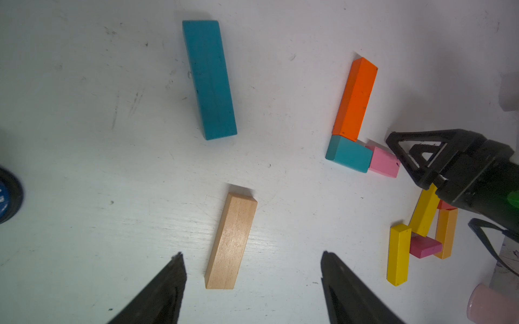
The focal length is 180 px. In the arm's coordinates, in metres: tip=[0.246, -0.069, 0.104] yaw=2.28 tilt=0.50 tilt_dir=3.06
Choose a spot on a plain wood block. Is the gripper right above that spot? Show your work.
Plain wood block: pixel (238, 213)
Spot straight below the gripper: (224, 203)
Gap right in the picture ≈ 0.013 m
Gap up in the picture ≈ -0.008 m
Picture right, in the arm's axes = (cos(yaw), sin(yaw)) = (cos(2.28), sin(2.28)) = (-0.651, 0.759)
Picture up, in the arm's axes = (-sin(yaw), cos(yaw)) = (-0.759, -0.651)
Move = gap right × picture right + gap up × picture up = 0.013 × (-0.651, 0.759) + (-0.008) × (-0.759, -0.651) = (-0.002, 0.015) m
Goal = tip + move = (0.246, -0.069) + (-0.002, 0.015) = (0.244, -0.054) m
Distance to move = √((-0.002)² + 0.015²) = 0.015 m
Lined up (within 0.02 m)? 0.015 < 0.02, so yes
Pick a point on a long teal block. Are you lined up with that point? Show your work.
Long teal block: pixel (202, 36)
Spot straight below the gripper: (224, 203)
Gap right in the picture ≈ -0.015 m
Gap up in the picture ≈ 0.136 m
Picture right, in the arm's axes = (cos(yaw), sin(yaw)) = (cos(2.28), sin(2.28)) = (-0.651, 0.759)
Picture up, in the arm's axes = (-sin(yaw), cos(yaw)) = (-0.759, -0.651)
Move = gap right × picture right + gap up × picture up = -0.015 × (-0.651, 0.759) + 0.136 × (-0.759, -0.651) = (-0.093, -0.100) m
Goal = tip + move = (0.246, -0.069) + (-0.093, -0.100) = (0.153, -0.169) m
Distance to move = √((-0.093)² + (-0.100)²) = 0.137 m
Lined up (within 0.02 m)? 0.137 ≥ 0.02, so no
